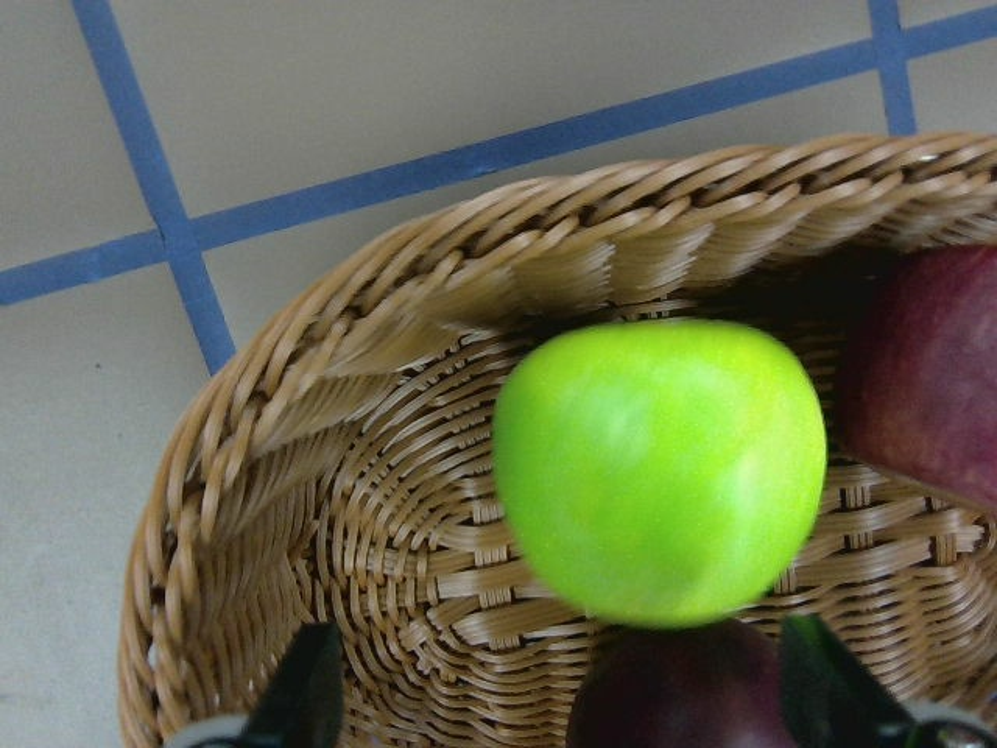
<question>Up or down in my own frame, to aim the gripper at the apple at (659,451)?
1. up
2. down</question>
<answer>1</answer>
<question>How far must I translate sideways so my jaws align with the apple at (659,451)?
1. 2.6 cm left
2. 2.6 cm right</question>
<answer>2</answer>
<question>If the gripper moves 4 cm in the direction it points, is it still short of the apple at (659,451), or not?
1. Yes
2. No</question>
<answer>2</answer>
